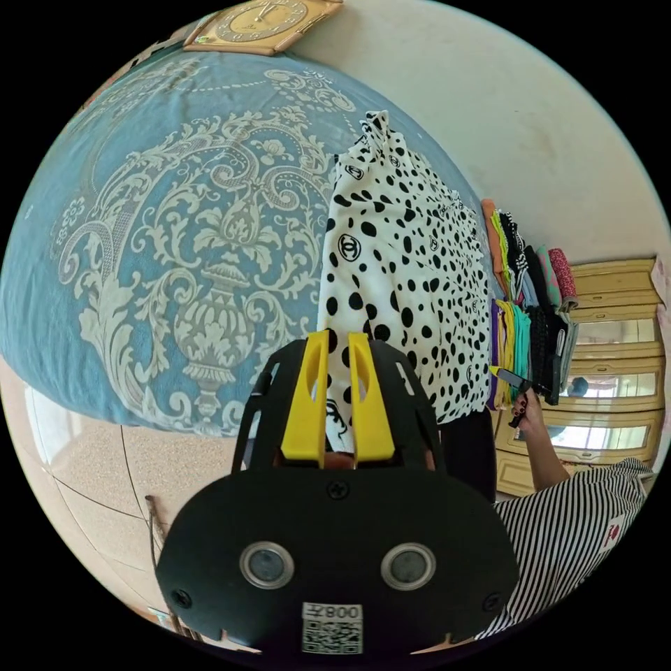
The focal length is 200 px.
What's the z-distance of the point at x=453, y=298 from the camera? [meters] Close to 0.413 meters.
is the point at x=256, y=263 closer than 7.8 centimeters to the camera Nope.
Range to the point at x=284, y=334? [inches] 8.0 inches from the camera.
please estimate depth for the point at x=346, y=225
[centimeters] I'd say 24.9 centimeters.
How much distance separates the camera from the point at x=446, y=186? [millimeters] Around 512 millimeters.
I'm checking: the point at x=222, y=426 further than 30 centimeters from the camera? Nope.
